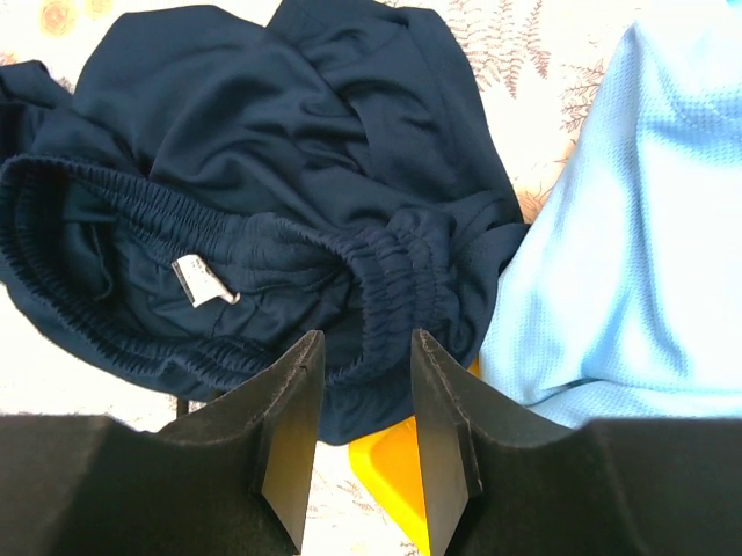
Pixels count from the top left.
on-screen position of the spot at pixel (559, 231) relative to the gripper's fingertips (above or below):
Above.
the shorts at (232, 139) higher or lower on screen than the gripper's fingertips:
Higher.
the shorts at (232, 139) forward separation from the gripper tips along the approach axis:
16.2 centimetres.
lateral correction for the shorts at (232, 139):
Left.
